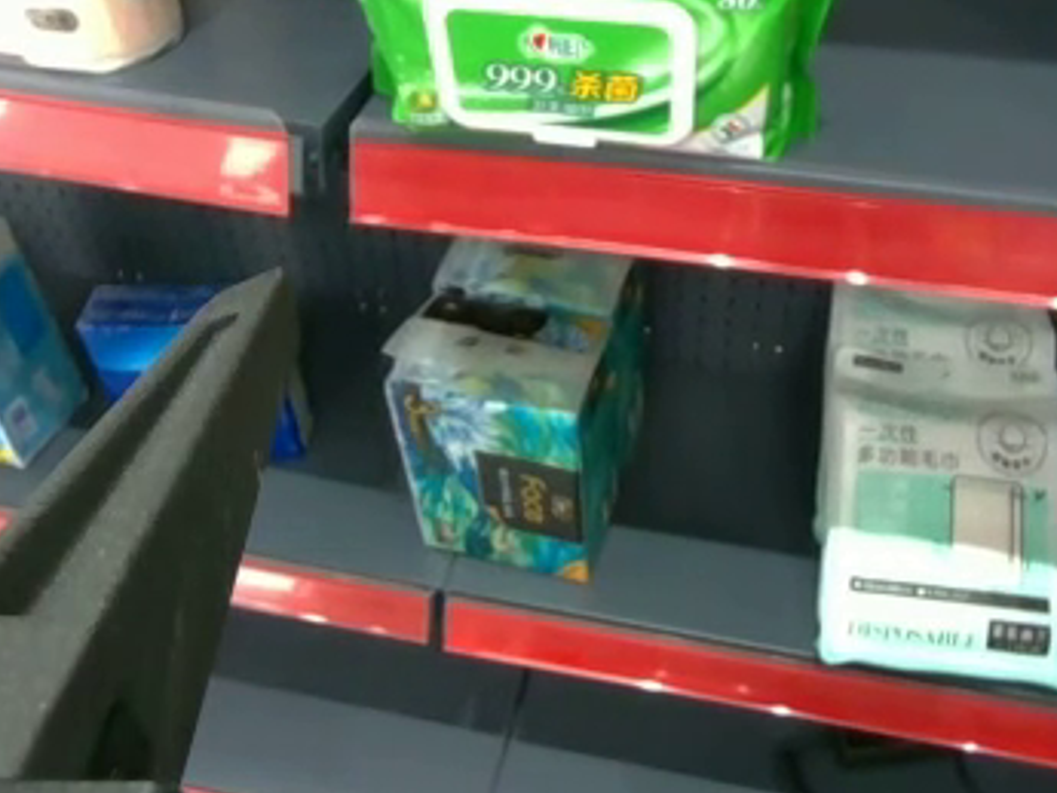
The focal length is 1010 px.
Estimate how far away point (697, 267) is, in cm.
83.7
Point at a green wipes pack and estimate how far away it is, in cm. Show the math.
Pixel: (574, 22)
Edge pixels: (362, 9), (821, 28)
Apparent size = √((821 - 362)² + (28 - 9)²) = 459 px
Actual size ≈ 19.5 cm
Distance = focal length · actual size / apparent size = 1010 · 19.5 / 459 = 42.9 cm
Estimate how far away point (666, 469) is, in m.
0.82
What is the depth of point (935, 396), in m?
0.75
